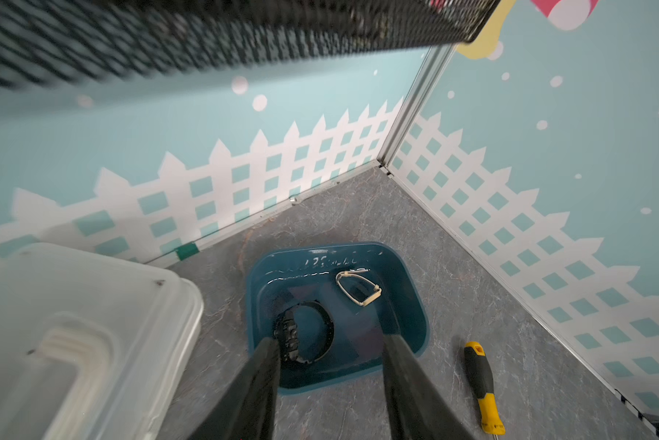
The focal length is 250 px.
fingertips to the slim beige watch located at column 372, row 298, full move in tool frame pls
right 69 millimetres / down 193 millimetres / forward 222 millimetres

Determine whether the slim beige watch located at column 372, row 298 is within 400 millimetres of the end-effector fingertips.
yep

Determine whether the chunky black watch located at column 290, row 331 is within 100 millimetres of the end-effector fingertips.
nope

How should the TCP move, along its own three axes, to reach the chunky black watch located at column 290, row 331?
left 48 millimetres / down 185 millimetres / forward 159 millimetres

